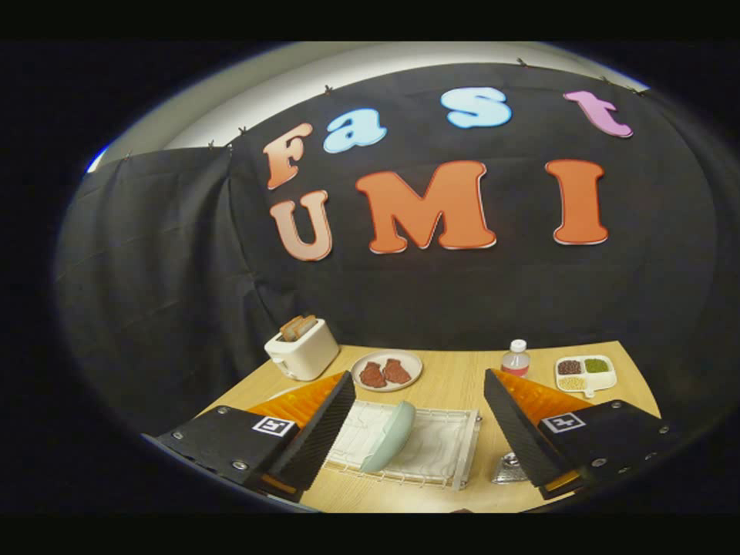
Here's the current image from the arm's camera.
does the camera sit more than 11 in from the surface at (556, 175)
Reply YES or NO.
YES

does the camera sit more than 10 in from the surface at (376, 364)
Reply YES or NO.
YES

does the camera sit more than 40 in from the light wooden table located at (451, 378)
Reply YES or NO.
NO

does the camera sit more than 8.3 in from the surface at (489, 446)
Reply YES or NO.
YES

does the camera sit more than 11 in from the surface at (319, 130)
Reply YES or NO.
YES

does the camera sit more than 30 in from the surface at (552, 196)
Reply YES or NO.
NO

